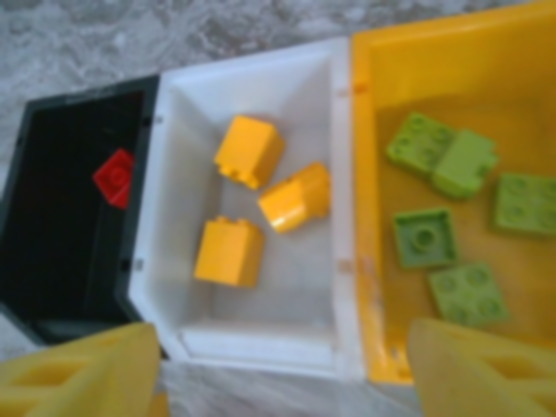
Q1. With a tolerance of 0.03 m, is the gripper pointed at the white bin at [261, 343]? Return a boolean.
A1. False

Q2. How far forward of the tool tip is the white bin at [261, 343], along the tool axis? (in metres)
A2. About 0.070 m.

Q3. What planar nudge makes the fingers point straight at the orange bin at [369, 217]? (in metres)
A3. Right by 0.040 m and up by 0.003 m.

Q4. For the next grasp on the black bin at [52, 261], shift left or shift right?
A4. Left.

